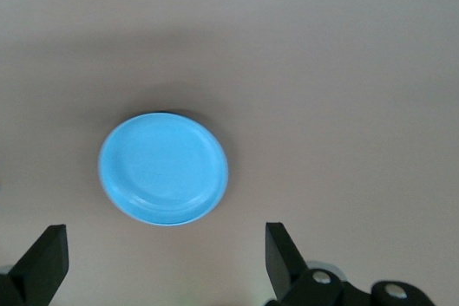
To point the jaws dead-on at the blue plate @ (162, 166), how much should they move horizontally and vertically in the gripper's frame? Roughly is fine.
3 cm to the left and 8 cm down.

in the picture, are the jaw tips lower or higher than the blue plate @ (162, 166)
Lower.

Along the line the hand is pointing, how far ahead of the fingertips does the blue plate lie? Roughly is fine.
37 cm.

